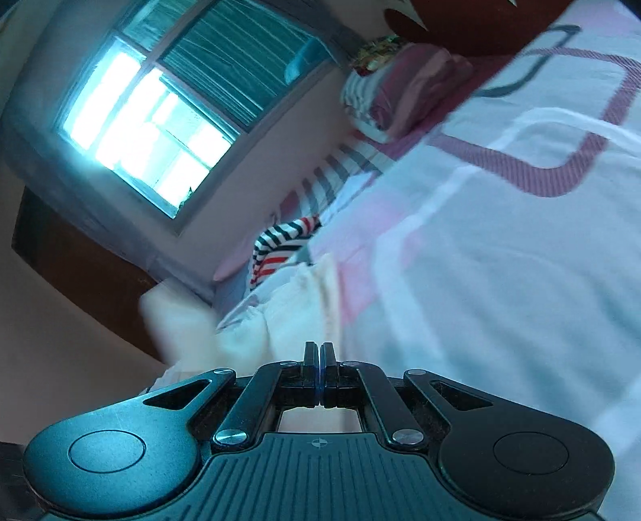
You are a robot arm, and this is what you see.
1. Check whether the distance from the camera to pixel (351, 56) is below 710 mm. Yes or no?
no
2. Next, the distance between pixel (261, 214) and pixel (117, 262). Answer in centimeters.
~119.5 cm
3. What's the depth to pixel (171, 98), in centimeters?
~165.3 cm
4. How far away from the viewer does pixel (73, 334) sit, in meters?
~1.936 m
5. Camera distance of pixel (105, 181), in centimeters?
~172.5 cm
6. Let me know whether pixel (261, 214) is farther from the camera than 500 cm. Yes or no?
no
